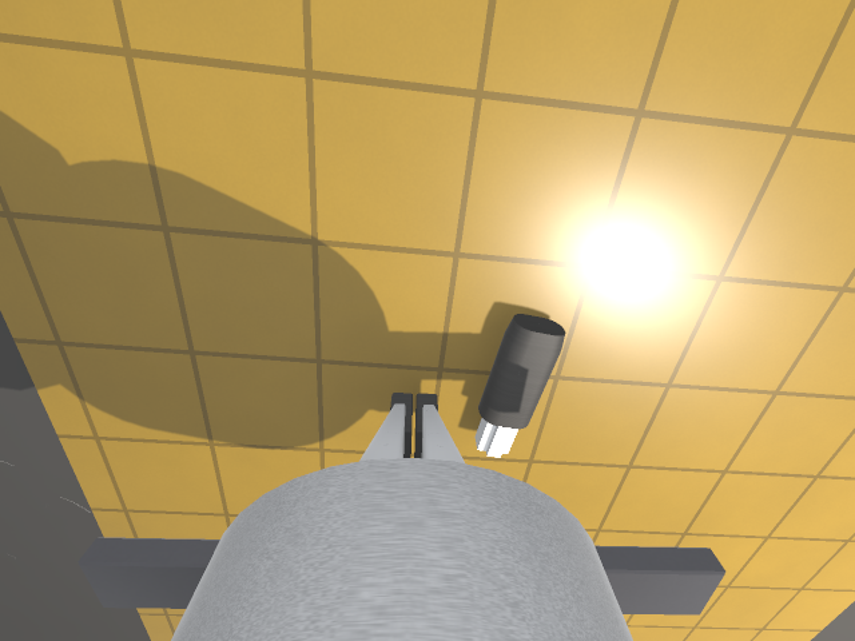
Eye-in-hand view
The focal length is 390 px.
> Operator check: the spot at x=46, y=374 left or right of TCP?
Left
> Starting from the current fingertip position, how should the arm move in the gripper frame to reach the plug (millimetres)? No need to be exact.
Right 33 millimeters; up 17 millimeters; back 5 millimeters
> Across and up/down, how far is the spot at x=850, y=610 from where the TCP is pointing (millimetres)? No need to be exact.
Right 249 millimeters; down 161 millimeters
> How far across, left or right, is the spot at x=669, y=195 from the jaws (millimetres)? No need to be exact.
Right 74 millimeters
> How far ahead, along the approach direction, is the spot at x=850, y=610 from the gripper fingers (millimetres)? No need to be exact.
Around 17 millimeters
